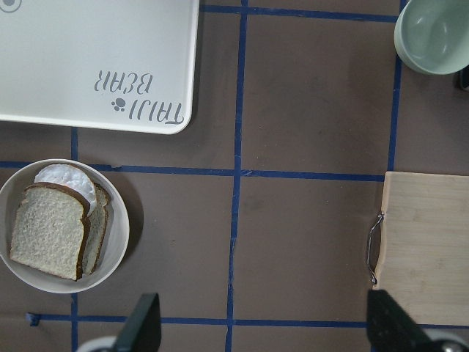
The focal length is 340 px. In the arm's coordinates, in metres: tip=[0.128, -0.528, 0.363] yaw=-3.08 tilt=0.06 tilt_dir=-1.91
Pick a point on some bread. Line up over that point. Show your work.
Bread: at (51, 230)
Going straight down, the gripper lands at: (239, 204)
Error right in the picture ≈ -0.267 m
Error up in the picture ≈ -0.027 m
Picture right, in the arm's axes = (cos(yaw), sin(yaw)) = (cos(-3.08), sin(-3.08)) = (-0.998, -0.062)
Picture up, in the arm's axes = (-sin(yaw), cos(yaw)) = (0.062, -0.998)
Move = error right × picture right + error up × picture up = -0.267 × (-0.998, -0.062) + (-0.027) × (0.062, -0.998) = (0.265, 0.043) m
Target = tip + move = (0.128, -0.528) + (0.265, 0.043) = (0.393, -0.485) m
Length of the move = √(0.265² + 0.043²) = 0.268 m
Lined up before the move (within 0.02 m)? 0.268 ≥ 0.02, so no
